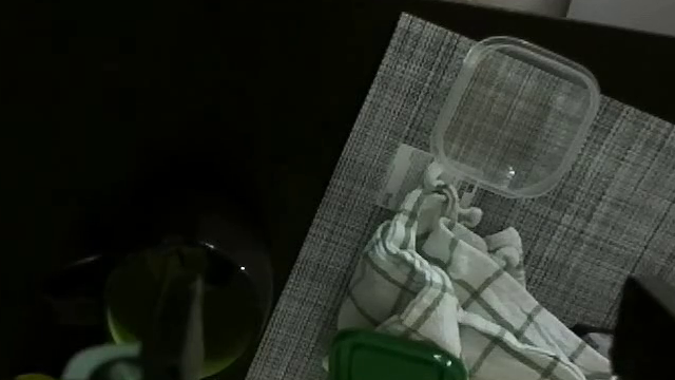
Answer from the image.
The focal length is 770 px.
The estimated depth of point (480, 29) from the camera is fifty centimetres.
From the lens, the crumpled checked cloth at (497, 309) is about fifty-one centimetres away.
As the crow flies, point (66, 360) to the crumpled checked cloth at (497, 309) is thirty centimetres.
From the lens, point (69, 315) is about forty-three centimetres away.
The Euclidean distance from point (480, 29) to point (69, 315) measures thirty centimetres.
Between point (536, 269) and point (18, 260), the distance is thirty-six centimetres.
The estimated distance from point (8, 246) to point (478, 95) is thirty-two centimetres.
